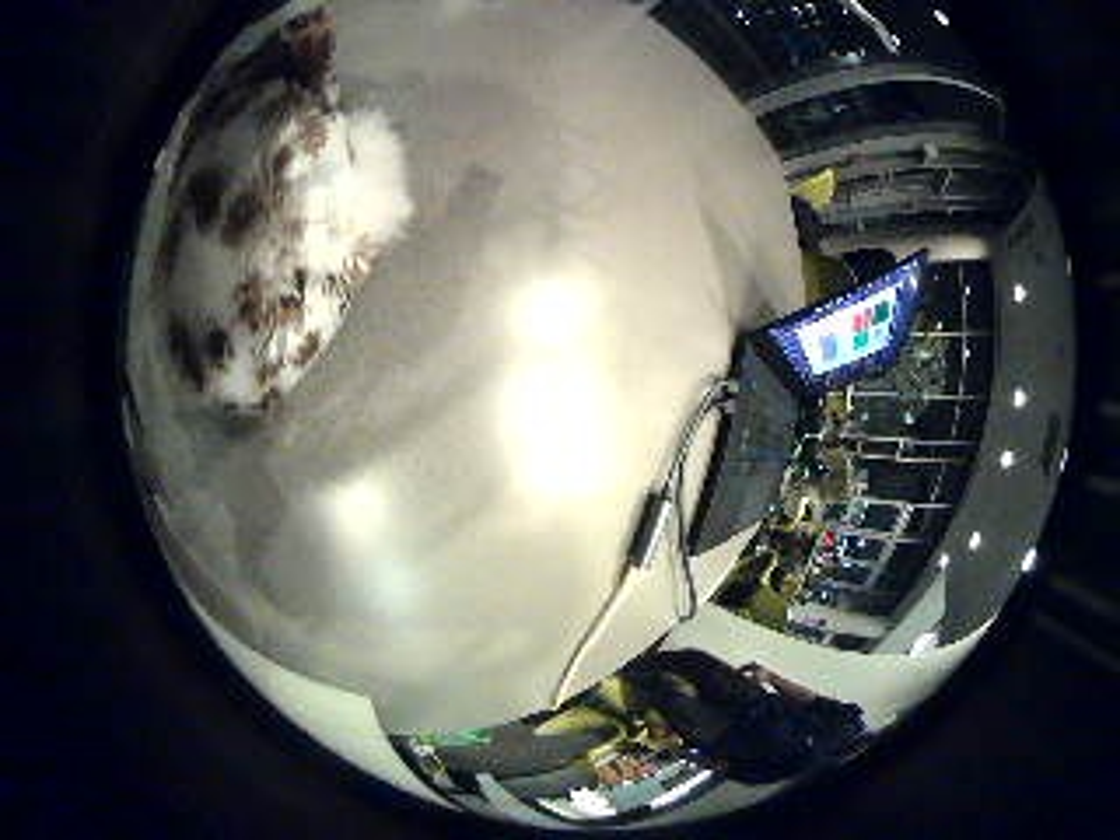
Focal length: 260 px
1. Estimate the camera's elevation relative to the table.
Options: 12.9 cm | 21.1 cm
12.9 cm
